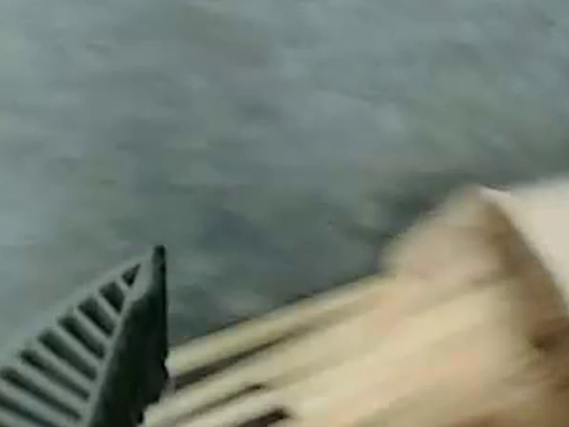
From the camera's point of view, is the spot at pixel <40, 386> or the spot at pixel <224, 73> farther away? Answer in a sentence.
Checking the spot at pixel <224, 73> against the spot at pixel <40, 386>, the farther from the camera turns out to be the spot at pixel <224, 73>.
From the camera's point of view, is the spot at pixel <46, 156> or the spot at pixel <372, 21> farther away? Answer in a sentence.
Checking the spot at pixel <372, 21> against the spot at pixel <46, 156>, the farther from the camera turns out to be the spot at pixel <372, 21>.
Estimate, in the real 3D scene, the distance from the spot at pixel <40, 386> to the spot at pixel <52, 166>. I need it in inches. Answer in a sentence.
The segment joining the spot at pixel <40, 386> and the spot at pixel <52, 166> has a length of 7 in.
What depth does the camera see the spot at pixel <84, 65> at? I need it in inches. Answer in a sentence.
The spot at pixel <84, 65> sits 11 in from the camera.
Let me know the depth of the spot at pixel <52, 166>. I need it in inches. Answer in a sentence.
The scene depth at the spot at pixel <52, 166> is 11 in.
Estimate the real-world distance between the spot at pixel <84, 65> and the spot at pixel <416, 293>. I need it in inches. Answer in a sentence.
The direct distance between the spot at pixel <84, 65> and the spot at pixel <416, 293> works out to 5 in.
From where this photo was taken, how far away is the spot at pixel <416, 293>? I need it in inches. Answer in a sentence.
The photo places the spot at pixel <416, 293> at a depth of 11 in.
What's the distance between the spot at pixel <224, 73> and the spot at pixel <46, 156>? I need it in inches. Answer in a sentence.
The spot at pixel <224, 73> and the spot at pixel <46, 156> sit about 3 in from each other.
